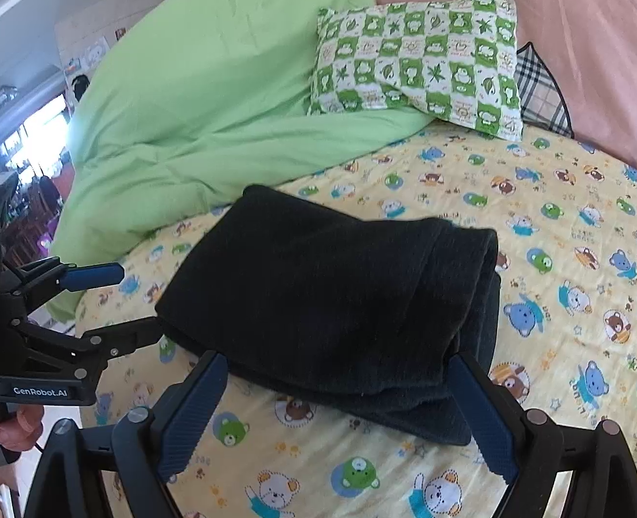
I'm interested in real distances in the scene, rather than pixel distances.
Q: Compute the norm of the vector from the spot at pixel (355, 207) to the spot at pixel (340, 73). A rough figure will do.
A: Approximately 238 millimeters
Q: Tell which is farther away: the spot at pixel (340, 73) or the spot at pixel (134, 487).
A: The spot at pixel (340, 73)
Q: how far away is the spot at pixel (354, 203) from the camera in this shot
A rough figure will do.
A: Approximately 323 millimeters
Q: what is distance of the spot at pixel (355, 207) to the camera
A rough figure will do.
A: Approximately 317 millimeters
